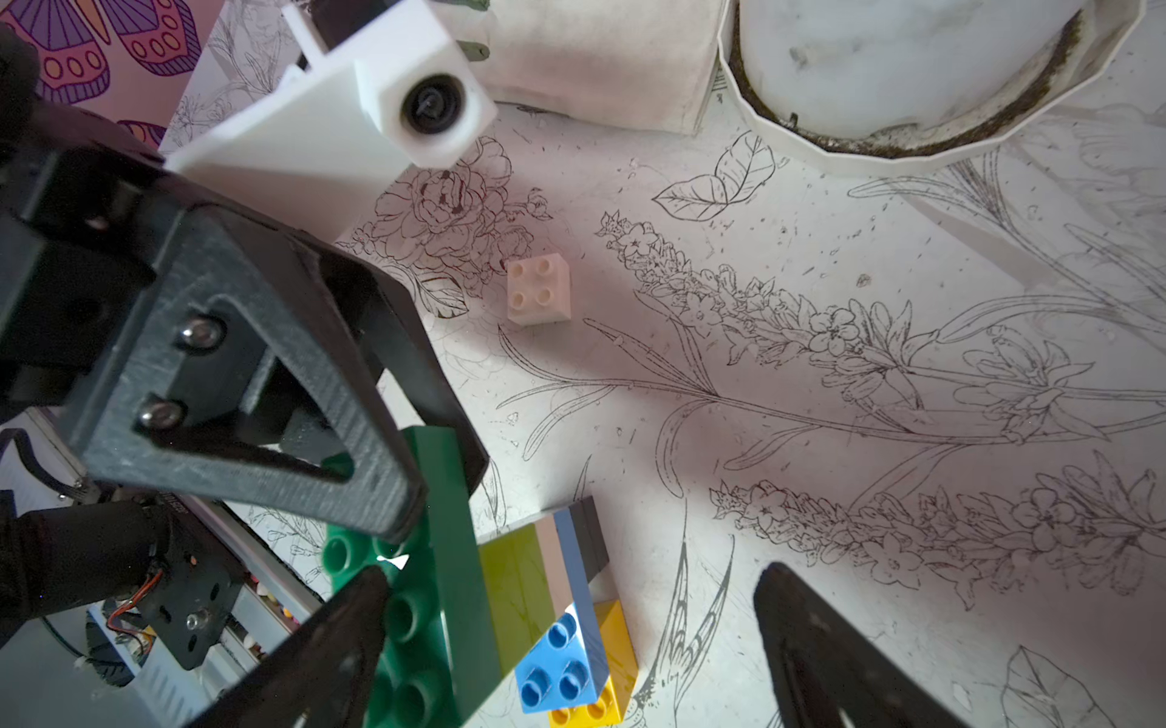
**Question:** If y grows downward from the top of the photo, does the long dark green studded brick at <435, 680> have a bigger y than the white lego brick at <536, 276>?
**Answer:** yes

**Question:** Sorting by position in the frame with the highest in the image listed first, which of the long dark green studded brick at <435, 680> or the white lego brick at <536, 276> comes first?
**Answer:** the white lego brick

